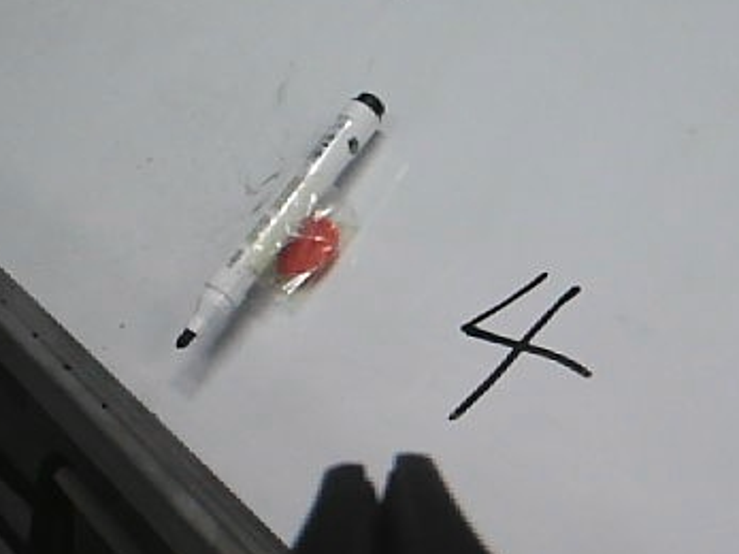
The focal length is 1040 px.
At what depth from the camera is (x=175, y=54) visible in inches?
21.16

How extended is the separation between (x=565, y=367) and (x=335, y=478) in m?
0.255

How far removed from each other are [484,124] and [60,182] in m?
0.224

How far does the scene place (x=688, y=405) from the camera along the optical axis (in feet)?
1.077

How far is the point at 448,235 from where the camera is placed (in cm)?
40.2

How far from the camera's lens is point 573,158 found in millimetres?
395

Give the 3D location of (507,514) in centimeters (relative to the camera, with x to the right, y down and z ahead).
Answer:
(4.4, 7.6, 33.4)

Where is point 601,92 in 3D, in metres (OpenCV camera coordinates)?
(0.091, -0.072, 0.406)

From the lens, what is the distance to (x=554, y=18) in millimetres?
436

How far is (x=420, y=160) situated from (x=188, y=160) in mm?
123

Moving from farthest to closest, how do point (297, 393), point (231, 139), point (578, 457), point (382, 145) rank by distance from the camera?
point (231, 139)
point (382, 145)
point (297, 393)
point (578, 457)

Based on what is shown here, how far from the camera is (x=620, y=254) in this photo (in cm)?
36.6

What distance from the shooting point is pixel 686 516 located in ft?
1.021

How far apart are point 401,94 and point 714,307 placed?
0.174 metres

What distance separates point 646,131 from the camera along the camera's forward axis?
38.8cm

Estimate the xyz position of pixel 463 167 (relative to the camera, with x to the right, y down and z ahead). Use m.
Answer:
(0.038, -0.044, 0.416)

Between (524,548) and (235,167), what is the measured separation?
0.227 meters

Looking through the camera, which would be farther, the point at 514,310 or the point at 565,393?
the point at 514,310

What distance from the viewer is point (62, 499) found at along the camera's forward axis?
550mm

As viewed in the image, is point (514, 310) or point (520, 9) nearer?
point (514, 310)

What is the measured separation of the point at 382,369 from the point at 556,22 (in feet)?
0.550

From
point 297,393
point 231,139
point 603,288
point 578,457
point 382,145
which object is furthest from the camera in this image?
point 231,139

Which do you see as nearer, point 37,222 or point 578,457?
point 578,457
